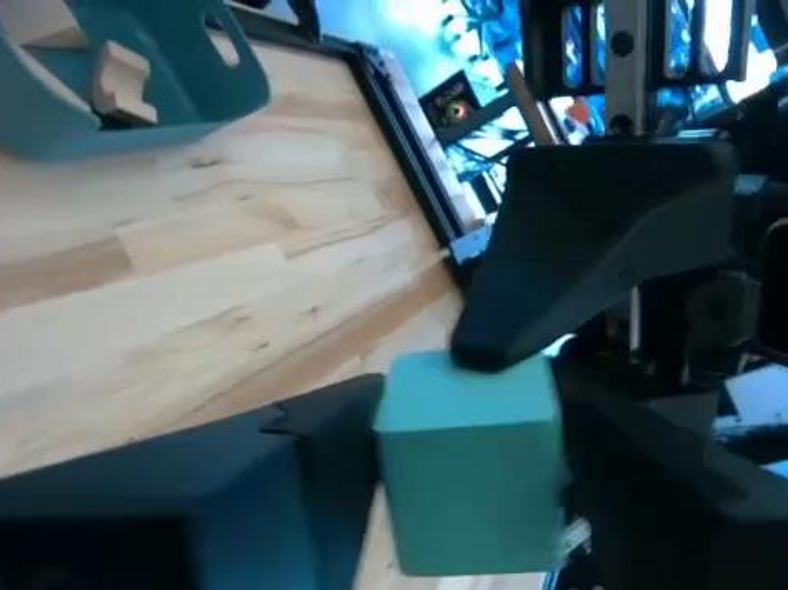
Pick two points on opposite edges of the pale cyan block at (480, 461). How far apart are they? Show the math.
Real size: about 3.1 cm
Edge pixels: (382, 466), (562, 458)
Size in pixels = sqrt((562 - 382)^2 + (466 - 458)^2) = 180 px
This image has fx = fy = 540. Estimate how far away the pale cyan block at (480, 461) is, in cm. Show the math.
Depth = focal length * real size / size in pixels = 540 * 3.1 / 180 = 9.3 cm
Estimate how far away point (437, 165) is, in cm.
87.1
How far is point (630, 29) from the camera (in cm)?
13.9
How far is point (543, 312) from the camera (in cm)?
11.6
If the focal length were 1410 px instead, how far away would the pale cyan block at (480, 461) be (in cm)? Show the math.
Depth = focal length * real size / size in pixels = 1410 * 3.1 / 180 = 24.3 cm
